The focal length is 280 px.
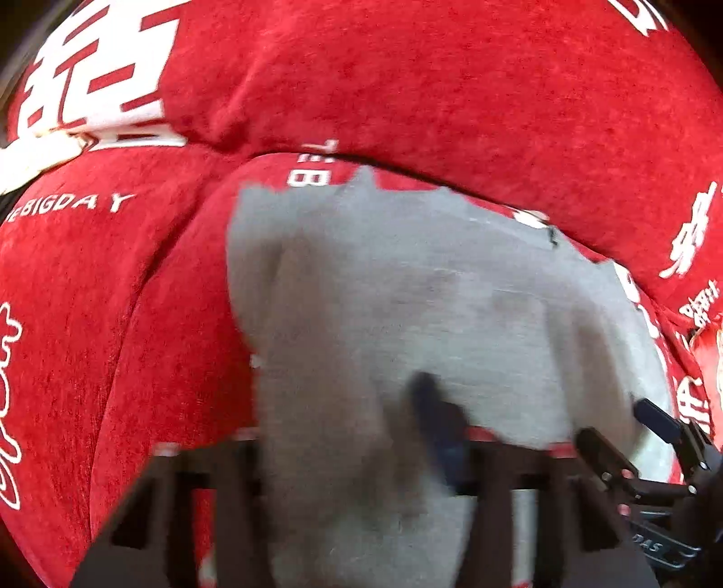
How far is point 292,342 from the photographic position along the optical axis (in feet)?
0.383

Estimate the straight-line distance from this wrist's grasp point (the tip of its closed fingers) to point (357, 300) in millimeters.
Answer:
39

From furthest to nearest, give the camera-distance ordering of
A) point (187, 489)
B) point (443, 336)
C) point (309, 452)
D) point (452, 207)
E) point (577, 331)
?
1. point (452, 207)
2. point (577, 331)
3. point (443, 336)
4. point (309, 452)
5. point (187, 489)

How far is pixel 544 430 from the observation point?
0.383ft

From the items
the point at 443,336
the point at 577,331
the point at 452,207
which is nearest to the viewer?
the point at 443,336

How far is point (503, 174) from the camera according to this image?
0.699 ft

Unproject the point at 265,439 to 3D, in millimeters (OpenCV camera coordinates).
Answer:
(-33, 46, 84)

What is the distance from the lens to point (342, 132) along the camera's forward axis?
0.203m

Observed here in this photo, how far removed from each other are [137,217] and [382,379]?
8.82 inches

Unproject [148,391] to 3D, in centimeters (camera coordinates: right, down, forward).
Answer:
(-11.3, 4.5, 11.1)

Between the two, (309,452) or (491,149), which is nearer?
(309,452)

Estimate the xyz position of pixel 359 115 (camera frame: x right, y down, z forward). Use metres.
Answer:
(-0.003, -0.153, 0.187)

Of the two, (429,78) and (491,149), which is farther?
(491,149)

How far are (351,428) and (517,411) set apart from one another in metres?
0.087

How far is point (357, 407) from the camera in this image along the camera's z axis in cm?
10.2

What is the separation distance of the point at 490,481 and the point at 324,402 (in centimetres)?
6.6

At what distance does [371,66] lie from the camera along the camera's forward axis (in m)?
0.149

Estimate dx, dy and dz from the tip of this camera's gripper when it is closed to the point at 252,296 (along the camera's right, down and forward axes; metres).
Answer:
(-0.059, -0.040, 0.011)

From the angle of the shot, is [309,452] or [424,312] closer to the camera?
[309,452]

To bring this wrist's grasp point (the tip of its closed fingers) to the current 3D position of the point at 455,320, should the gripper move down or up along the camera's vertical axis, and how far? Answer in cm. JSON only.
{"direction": "up", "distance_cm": 2.7}

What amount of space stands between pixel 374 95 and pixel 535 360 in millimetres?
217

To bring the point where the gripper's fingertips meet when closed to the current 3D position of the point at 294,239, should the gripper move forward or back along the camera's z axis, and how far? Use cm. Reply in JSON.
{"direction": "forward", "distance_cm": 2.4}

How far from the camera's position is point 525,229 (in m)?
0.240

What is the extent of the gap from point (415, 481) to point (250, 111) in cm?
28.1

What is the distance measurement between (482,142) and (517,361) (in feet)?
0.575

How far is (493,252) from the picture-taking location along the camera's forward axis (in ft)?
0.648

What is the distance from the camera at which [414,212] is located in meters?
0.197
